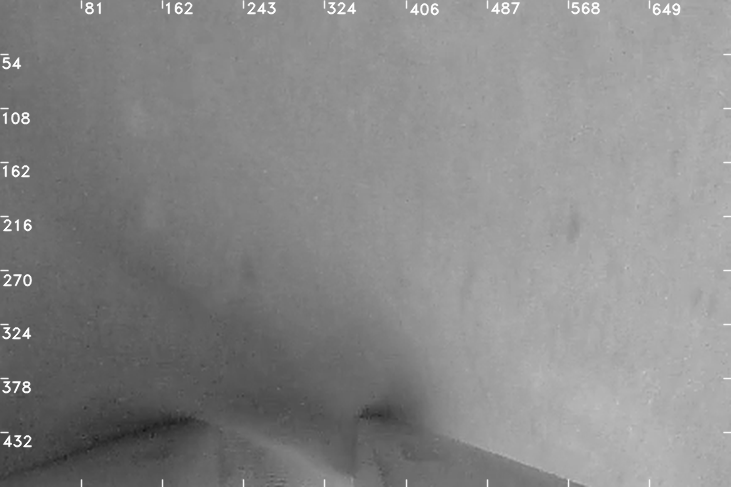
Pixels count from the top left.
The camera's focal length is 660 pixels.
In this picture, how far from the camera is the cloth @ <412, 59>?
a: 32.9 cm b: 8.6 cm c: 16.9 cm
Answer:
b
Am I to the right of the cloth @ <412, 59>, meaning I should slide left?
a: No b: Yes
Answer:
a
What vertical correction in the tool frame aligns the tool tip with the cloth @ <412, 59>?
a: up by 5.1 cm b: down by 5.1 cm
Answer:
a
